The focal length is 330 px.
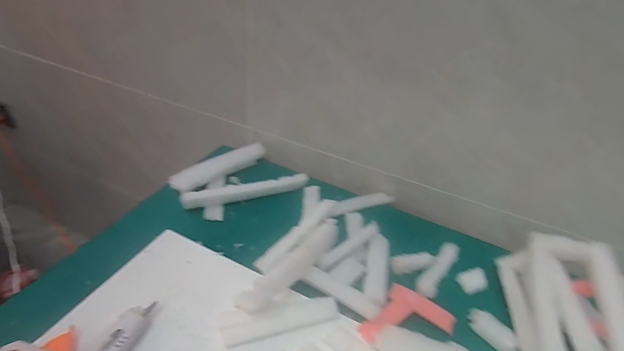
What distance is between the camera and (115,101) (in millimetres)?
1093

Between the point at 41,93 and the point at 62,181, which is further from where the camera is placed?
the point at 62,181

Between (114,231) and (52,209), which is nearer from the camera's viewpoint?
(114,231)

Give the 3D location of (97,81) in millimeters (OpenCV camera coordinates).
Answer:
(-653, -286, 1002)

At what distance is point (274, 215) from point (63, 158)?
44.83 inches

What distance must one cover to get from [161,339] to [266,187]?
308 millimetres

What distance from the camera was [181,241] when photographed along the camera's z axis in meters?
0.532

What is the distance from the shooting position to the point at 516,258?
0.515 meters

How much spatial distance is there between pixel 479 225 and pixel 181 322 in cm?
55.9

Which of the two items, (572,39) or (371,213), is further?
(371,213)

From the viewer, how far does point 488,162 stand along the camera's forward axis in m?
0.604

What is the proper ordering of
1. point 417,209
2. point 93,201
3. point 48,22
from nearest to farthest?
1. point 417,209
2. point 48,22
3. point 93,201

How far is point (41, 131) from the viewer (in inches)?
47.12

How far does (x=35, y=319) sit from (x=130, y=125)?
93.8 cm

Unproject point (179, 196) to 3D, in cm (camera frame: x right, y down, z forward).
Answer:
(-23.5, 3.7, 58.3)

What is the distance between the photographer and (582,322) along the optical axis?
416mm

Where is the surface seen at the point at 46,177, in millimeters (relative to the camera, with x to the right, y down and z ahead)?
(-1088, 9, 1348)

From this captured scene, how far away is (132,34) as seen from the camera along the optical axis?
863 mm

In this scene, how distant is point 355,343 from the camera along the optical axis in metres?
0.424

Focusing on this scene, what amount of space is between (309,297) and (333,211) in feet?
0.575

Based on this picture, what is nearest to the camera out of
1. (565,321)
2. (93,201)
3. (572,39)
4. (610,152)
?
(565,321)

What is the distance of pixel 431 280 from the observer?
519 mm

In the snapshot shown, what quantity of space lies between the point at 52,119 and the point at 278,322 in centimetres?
119.8
